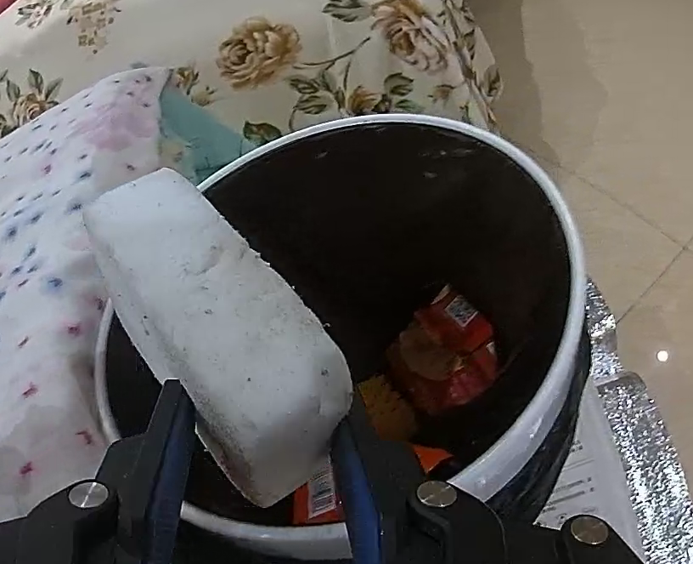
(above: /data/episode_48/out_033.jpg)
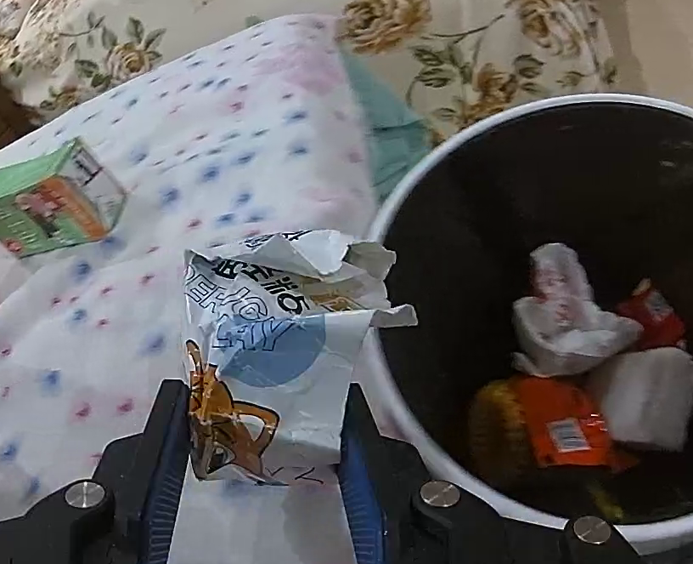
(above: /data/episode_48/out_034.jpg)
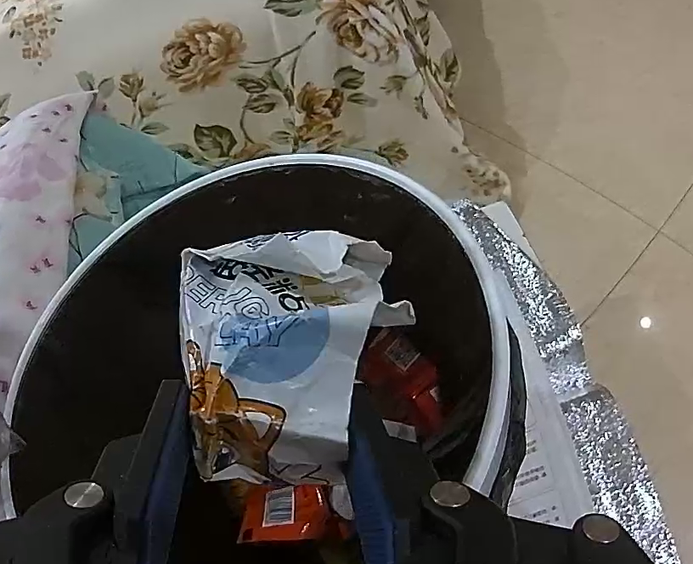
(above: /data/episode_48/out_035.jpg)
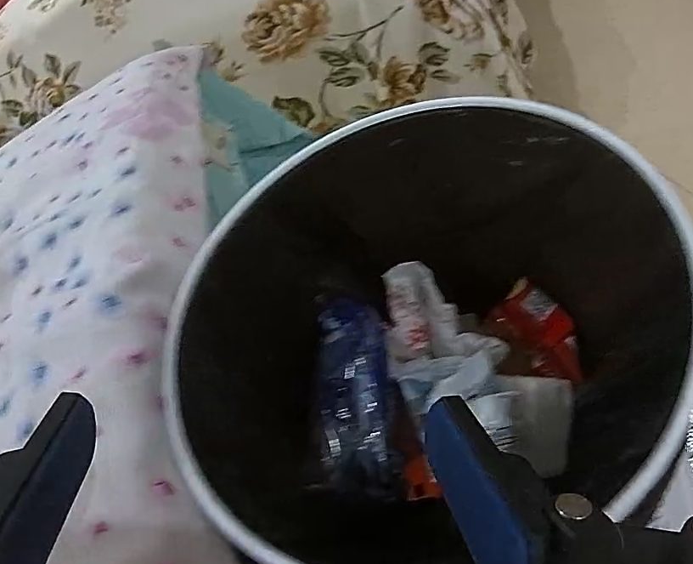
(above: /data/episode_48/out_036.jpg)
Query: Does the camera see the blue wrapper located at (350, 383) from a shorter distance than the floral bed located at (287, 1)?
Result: yes
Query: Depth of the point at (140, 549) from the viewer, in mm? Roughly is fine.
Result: 134 mm
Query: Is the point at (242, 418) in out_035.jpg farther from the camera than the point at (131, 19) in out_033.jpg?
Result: no
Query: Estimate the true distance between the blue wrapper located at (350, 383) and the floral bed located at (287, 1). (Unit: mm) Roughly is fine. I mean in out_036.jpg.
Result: 680 mm
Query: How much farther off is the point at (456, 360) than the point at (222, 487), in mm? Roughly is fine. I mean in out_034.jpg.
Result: 123 mm
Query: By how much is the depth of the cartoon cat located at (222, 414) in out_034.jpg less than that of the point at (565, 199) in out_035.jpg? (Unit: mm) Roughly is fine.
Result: 642 mm
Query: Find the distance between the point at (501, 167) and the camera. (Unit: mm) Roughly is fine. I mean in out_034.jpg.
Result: 252 mm
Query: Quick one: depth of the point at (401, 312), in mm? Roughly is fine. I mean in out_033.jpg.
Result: 329 mm
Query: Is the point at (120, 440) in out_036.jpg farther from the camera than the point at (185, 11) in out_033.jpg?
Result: no
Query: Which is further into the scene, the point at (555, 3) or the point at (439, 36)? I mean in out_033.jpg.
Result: the point at (555, 3)
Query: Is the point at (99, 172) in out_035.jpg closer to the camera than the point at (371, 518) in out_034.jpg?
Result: no
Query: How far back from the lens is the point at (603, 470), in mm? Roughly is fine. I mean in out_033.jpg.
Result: 335 mm
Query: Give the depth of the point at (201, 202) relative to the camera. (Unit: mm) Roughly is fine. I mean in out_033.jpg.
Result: 122 mm
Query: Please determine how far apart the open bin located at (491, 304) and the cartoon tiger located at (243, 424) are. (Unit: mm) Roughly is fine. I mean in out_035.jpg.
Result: 84 mm
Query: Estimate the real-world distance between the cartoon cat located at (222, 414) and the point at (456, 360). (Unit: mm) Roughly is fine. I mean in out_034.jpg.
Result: 185 mm
